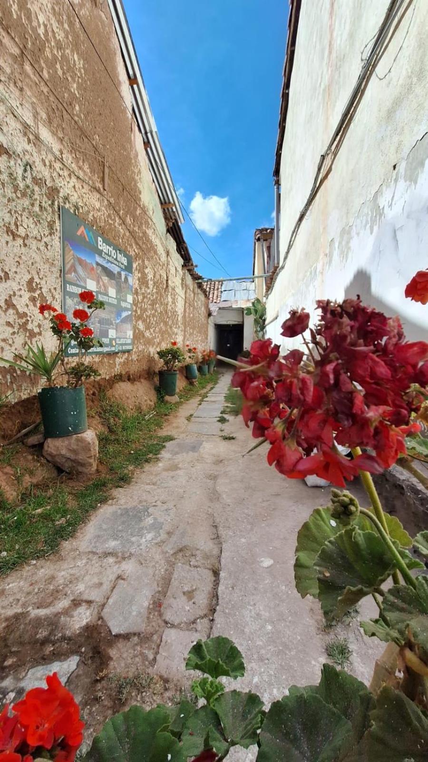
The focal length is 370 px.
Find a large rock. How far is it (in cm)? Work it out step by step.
Location: (74, 452)
Edge pixels: (43, 451), (97, 453)
Apparent span = sqrt((97 - 43)^2 + (453 - 451)^2) = 54 px
Real span ≈ 32.8 cm
Depth = focal length * real span / apparent span = 370 * 32.8 / 54 = 224.7 cm
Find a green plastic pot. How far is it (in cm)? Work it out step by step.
Location: (63, 411)
Edge pixels: (58, 386), (68, 436)
Apparent span = sqrt((68 - 58)^2 + (436 - 386)^2) = 51 px
Real span ≈ 30.2 cm
Depth = focal length * real span / apparent span = 370 * 30.2 / 51 = 219.1 cm
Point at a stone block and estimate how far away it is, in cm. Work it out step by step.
Location: (121, 529)
Edge pixels: (82, 538), (161, 522)
Apparent span = sqrt((161 - 82)^2 + (538 - 522)^2) = 81 px
Real span ≈ 40.5 cm
Depth = focal length * real span / apparent span = 370 * 40.5 / 81 = 185.0 cm
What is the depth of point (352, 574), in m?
0.720
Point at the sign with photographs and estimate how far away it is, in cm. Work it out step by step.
Location: (99, 280)
Edge pixels: (64, 206), (120, 351)
Apparent span = sqrt((120 - 64)^2 + (351 - 206)^2) = 155 px
Real span ≈ 130.6 cm
Depth = focal length * real span / apparent span = 370 * 130.6 / 155 = 311.8 cm
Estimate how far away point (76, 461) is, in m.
2.228
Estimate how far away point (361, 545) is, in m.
0.718
